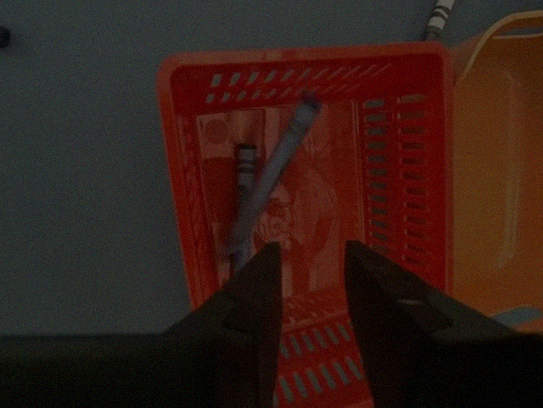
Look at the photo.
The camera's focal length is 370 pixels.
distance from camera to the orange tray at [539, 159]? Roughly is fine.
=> 221 millimeters
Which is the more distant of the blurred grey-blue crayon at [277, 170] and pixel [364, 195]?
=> Pixel [364, 195]
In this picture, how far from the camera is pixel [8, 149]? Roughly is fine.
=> 158 millimeters
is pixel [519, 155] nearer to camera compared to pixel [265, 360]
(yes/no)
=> No
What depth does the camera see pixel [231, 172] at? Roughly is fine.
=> 184 millimeters
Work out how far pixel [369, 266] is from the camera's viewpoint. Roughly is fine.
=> 86 millimeters
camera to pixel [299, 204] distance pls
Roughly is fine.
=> 196 millimeters
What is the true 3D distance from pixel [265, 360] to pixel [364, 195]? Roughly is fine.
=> 146 millimeters
